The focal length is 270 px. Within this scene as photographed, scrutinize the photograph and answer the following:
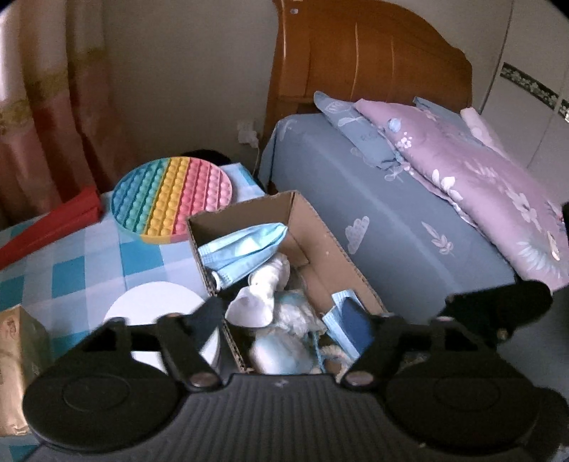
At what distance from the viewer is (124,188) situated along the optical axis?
362 millimetres

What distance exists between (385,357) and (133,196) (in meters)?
0.391

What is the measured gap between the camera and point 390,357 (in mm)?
66

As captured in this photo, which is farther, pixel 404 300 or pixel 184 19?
pixel 184 19

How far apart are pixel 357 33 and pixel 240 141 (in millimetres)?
732

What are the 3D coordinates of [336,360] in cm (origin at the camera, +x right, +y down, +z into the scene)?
(5.2, 11.6, 22.9)

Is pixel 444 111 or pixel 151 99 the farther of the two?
pixel 444 111

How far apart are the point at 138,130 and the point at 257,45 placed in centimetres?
58.4

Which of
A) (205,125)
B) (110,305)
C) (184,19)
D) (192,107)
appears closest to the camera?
(110,305)

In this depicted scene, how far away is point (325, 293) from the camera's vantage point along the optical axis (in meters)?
0.297

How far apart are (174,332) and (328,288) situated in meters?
0.234

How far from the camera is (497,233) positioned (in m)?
0.538

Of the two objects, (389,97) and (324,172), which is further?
(389,97)

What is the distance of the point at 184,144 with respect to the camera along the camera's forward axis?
40.89 inches

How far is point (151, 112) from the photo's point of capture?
860 mm

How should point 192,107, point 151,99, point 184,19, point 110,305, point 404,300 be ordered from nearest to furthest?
point 110,305 < point 404,300 < point 184,19 < point 151,99 < point 192,107

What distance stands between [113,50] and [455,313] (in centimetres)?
109.1

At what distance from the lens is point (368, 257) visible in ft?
2.307

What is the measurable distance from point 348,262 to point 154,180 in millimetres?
325

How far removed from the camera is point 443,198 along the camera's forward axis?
0.696 metres

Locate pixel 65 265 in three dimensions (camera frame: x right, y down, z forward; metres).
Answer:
(-0.286, 0.036, 0.263)

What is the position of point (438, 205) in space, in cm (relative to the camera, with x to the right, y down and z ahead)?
(46.5, -9.6, 68.6)

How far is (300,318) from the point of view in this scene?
0.736 ft
